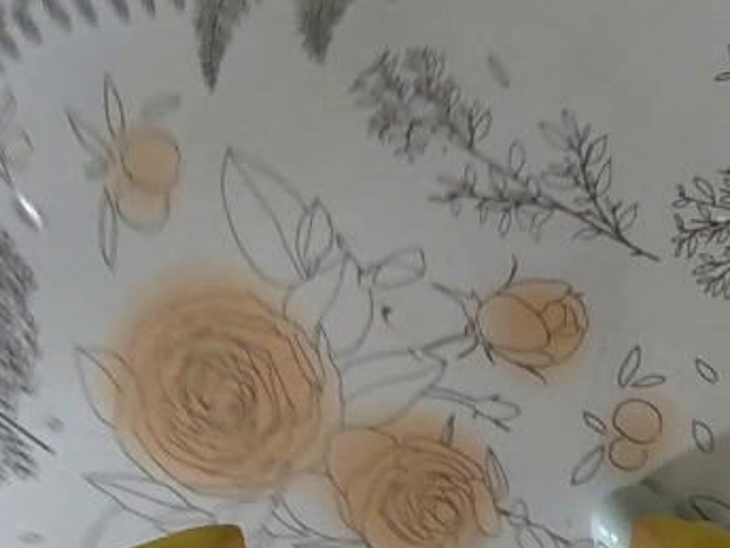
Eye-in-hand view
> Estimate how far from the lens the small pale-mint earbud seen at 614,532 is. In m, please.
0.15 m
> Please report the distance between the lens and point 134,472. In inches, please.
6 in
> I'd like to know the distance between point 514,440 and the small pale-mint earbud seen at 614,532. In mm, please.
25 mm
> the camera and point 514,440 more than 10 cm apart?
yes
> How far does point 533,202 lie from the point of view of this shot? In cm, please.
14 cm
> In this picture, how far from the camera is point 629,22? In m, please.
0.13 m
